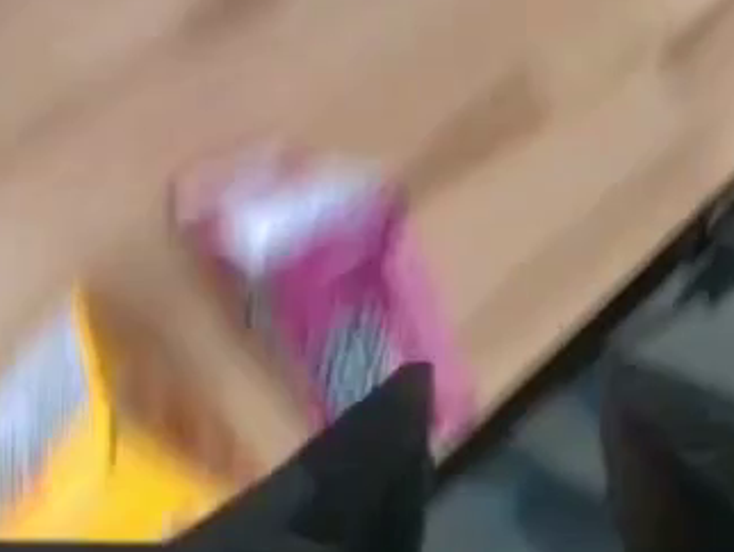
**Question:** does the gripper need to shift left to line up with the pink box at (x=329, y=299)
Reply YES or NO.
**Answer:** YES.

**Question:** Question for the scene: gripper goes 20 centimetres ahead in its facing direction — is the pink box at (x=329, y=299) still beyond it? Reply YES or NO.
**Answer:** NO.

